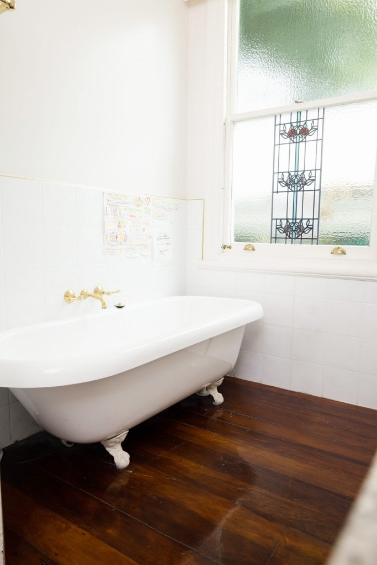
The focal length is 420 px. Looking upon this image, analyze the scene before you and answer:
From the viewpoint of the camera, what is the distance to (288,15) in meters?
2.75

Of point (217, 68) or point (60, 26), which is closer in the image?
point (60, 26)

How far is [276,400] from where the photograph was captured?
2658mm

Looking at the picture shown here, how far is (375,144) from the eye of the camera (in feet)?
8.21

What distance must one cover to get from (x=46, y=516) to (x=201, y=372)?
99 cm

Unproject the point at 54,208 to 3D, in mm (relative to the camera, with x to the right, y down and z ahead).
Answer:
(-692, -380, 2174)

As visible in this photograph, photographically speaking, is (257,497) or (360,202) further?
(360,202)

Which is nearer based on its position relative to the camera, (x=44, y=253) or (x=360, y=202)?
(x=44, y=253)

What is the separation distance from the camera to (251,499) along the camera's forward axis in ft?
5.49

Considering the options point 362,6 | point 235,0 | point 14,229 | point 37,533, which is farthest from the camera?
point 235,0

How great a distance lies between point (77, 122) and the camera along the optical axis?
2273 millimetres

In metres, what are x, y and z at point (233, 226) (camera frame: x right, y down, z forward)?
(0.33, -0.41, 3.12)

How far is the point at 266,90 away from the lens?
289 centimetres

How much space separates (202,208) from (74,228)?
1.15 metres

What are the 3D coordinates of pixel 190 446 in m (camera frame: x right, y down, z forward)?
(0.01, 0.81, 2.08)

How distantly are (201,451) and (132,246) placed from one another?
1.33 metres

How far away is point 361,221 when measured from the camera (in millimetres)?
2580

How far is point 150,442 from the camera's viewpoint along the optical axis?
82.4 inches

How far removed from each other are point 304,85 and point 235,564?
2638mm

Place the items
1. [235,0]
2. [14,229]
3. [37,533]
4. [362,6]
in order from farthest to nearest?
[235,0] → [362,6] → [14,229] → [37,533]

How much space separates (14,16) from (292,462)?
2403mm

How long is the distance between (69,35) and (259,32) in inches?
53.9

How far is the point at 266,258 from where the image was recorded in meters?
2.94
